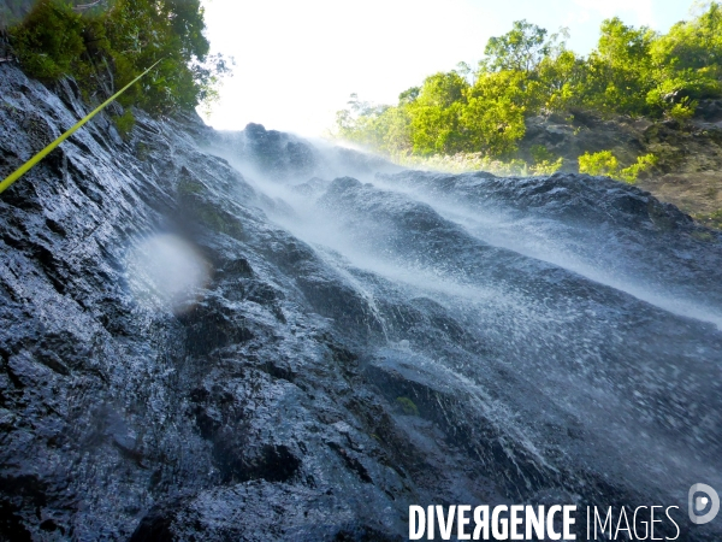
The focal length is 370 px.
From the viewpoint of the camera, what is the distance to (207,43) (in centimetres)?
1775

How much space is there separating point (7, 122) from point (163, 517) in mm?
4350

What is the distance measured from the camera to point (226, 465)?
3.38 meters

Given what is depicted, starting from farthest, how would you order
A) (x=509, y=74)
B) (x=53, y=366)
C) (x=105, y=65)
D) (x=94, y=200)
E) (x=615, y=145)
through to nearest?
(x=509, y=74) → (x=615, y=145) → (x=105, y=65) → (x=94, y=200) → (x=53, y=366)

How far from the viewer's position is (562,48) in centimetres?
2994

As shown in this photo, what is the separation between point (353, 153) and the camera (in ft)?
80.0

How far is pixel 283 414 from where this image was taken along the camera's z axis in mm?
3824

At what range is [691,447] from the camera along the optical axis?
16.8 ft

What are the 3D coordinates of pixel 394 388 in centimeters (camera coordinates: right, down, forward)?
(45, 159, 502)

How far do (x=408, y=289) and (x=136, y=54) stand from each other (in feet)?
29.2

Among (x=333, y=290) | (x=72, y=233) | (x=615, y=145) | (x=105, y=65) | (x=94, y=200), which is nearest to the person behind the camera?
(x=72, y=233)

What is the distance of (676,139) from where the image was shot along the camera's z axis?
20.8 metres

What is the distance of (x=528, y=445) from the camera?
4582 mm

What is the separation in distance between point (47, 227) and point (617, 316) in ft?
28.9

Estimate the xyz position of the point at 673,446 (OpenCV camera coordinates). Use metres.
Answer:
(4.30, 2.41, 5.12)

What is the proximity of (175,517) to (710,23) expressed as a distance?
4665 centimetres

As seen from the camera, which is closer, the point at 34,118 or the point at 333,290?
the point at 34,118

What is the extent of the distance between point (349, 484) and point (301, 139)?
89.1ft

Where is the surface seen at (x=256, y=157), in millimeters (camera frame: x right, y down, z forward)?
(-6561, -7167, 23406)

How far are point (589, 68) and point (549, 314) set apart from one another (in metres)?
27.4

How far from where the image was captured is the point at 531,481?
4180 millimetres

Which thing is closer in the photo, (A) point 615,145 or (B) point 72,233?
(B) point 72,233

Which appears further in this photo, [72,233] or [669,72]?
[669,72]
